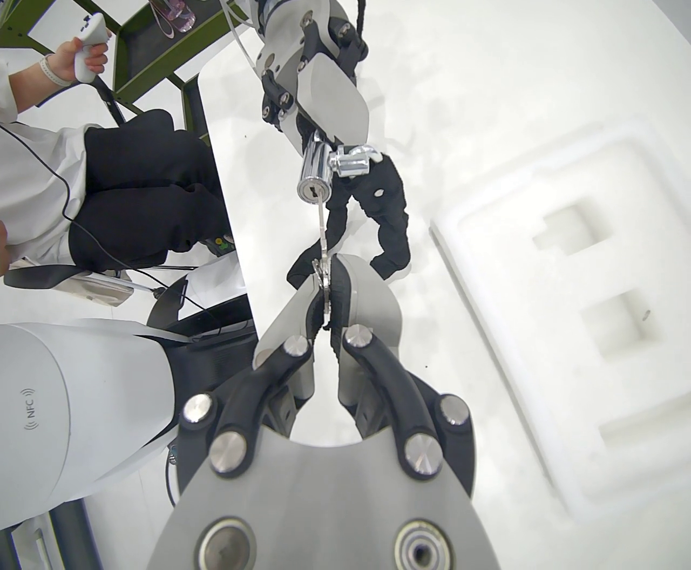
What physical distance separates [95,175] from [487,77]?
0.836m

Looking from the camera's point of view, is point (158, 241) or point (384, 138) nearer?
point (384, 138)

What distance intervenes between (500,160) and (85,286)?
3.414 feet

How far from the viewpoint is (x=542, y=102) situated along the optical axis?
0.841 feet

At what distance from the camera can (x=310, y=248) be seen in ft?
1.113

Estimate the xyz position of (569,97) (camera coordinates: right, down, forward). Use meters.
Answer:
(0.250, -0.189, 0.247)

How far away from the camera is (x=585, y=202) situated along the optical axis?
0.213m

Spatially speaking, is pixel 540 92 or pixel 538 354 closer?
pixel 538 354

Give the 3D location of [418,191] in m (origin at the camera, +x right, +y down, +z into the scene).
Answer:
(0.098, -0.098, 0.301)

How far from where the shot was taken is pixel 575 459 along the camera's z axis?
19.8 centimetres

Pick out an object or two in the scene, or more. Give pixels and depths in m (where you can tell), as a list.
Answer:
- silver key [323,227]
- keyhole [312,189]: 0.150 m

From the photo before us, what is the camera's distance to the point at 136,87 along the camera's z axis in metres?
0.817

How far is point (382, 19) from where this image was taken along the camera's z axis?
33.6cm

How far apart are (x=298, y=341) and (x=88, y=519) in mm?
2187

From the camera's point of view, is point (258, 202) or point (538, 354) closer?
point (538, 354)

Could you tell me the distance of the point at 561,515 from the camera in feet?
0.726

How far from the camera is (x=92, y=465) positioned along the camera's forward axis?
269 millimetres

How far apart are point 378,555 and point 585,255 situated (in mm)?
278
